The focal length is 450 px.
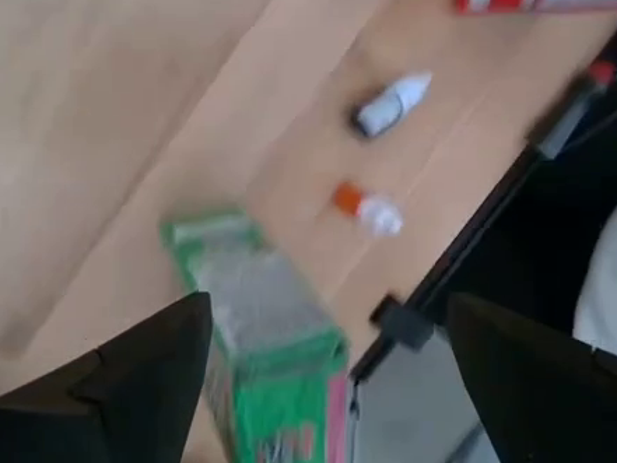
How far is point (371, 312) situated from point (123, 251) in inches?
6.75

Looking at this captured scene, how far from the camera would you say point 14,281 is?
0.20m

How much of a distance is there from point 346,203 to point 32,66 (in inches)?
6.38

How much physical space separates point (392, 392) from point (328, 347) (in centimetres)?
24.9

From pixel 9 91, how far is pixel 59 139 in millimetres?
25

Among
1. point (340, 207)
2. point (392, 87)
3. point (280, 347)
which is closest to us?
point (280, 347)

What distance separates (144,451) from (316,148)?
0.20 m

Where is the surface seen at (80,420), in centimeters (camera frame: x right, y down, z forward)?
(-2.7, 2.3, 5.3)

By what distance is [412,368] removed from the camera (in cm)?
36.3

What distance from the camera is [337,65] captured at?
0.24 m

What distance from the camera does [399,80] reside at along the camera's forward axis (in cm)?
24.7

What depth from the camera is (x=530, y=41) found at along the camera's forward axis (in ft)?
0.94

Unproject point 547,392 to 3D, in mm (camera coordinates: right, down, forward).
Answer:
(38, 26, 72)

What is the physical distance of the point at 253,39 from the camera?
8.35 inches

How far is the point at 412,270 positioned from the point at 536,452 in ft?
0.80

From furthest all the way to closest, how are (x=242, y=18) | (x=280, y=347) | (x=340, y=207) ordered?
1. (x=340, y=207)
2. (x=242, y=18)
3. (x=280, y=347)

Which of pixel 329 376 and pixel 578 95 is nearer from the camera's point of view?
pixel 329 376

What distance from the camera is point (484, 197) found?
1.058 feet

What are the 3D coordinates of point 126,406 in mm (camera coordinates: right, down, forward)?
(-26, 25, 63)

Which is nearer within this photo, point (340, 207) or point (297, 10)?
point (297, 10)

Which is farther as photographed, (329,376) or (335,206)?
(335,206)

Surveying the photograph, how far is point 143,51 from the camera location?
7.61 inches

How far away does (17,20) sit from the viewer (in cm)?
17.0
